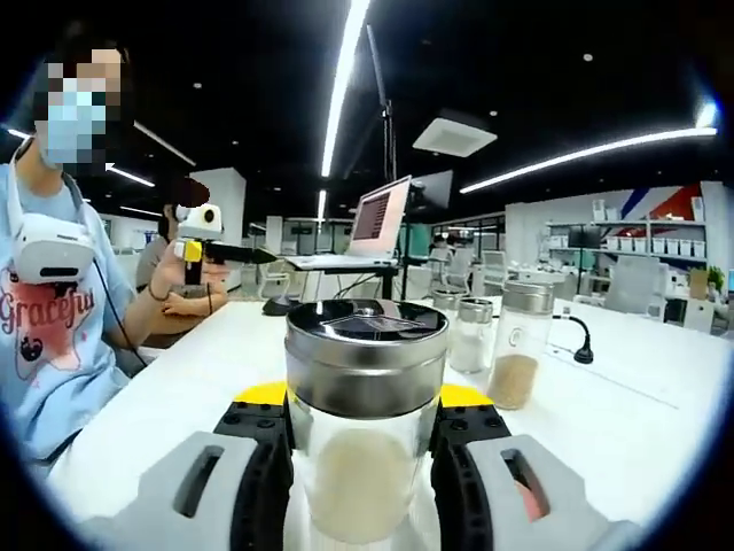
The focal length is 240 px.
Find the depth of the point at 301,84. (Unit: m) A rough figure will do.
2.0

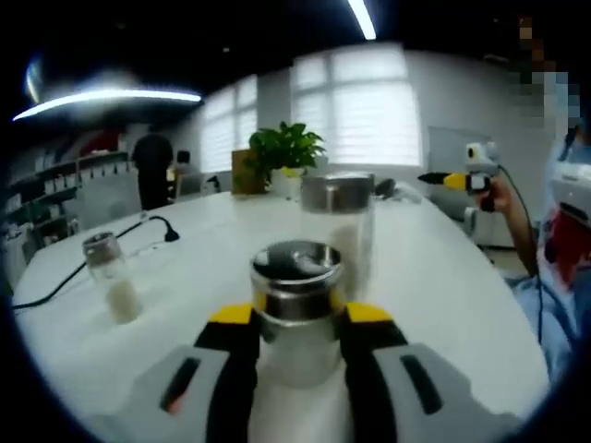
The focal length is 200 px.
Find the depth of the point at 382,166. (Unit: m) A rough figure will do.
2.1

